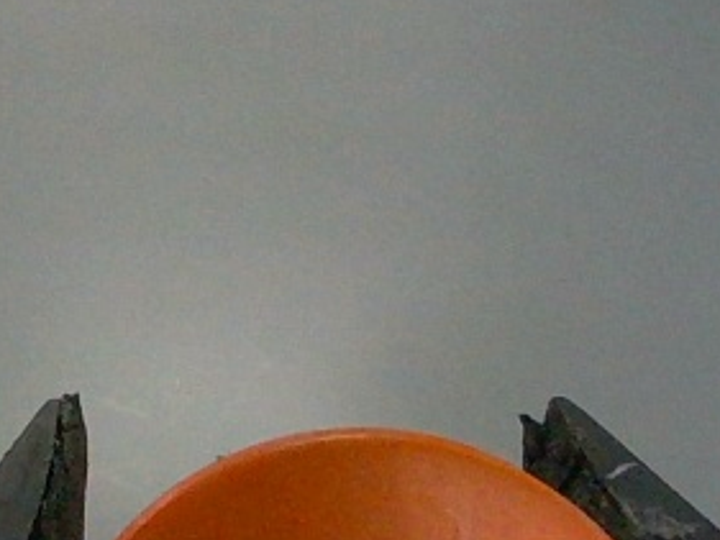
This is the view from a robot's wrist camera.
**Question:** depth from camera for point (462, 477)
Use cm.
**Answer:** 7.8cm

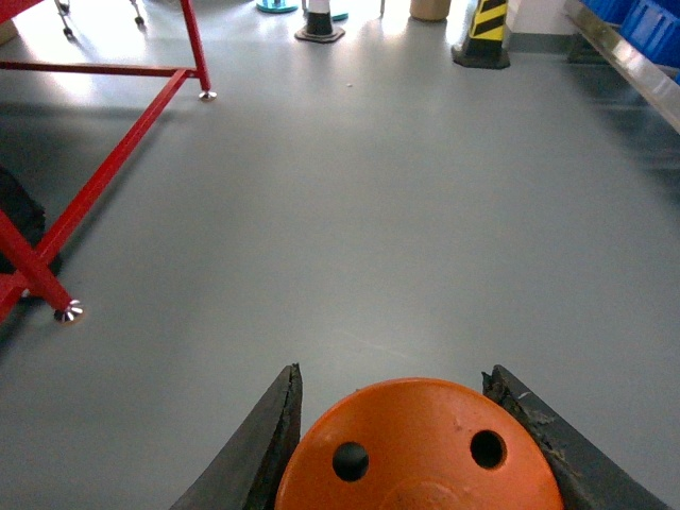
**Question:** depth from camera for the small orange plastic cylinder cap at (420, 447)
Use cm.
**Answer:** 6.7cm

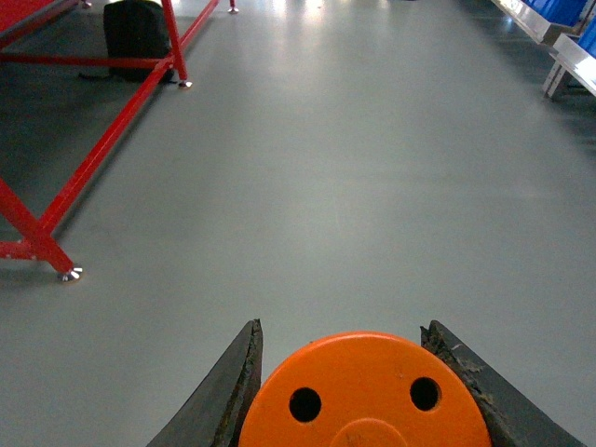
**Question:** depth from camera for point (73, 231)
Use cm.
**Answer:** 145.5cm

